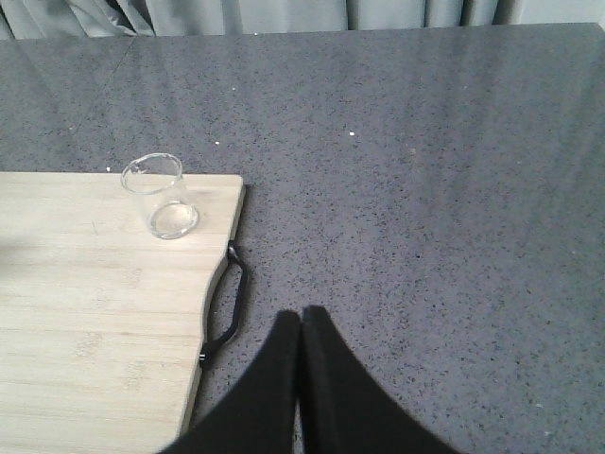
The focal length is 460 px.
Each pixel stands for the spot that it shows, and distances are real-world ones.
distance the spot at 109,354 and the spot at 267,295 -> 12.3 cm
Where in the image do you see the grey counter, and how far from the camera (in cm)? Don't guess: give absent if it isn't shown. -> 424,169, 47.3 cm
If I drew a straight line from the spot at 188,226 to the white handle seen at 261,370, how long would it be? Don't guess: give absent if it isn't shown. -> absent
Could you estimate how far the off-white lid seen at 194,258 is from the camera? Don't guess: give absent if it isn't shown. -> absent
